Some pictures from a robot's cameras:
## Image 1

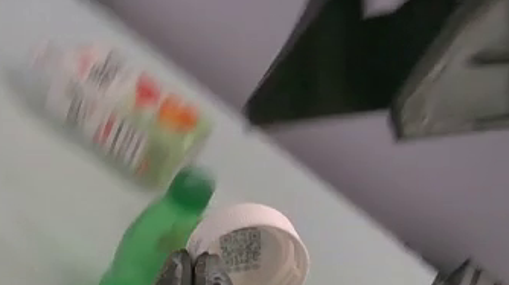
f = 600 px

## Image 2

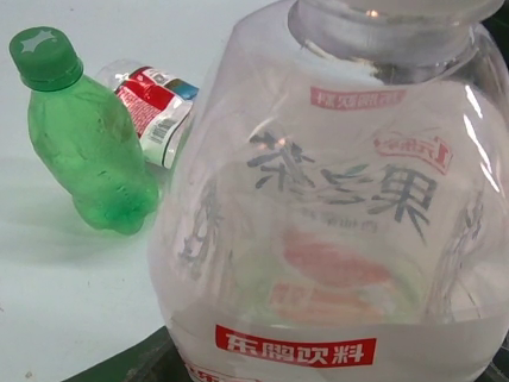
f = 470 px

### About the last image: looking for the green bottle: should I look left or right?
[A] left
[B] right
[A] left

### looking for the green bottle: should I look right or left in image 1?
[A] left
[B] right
[A] left

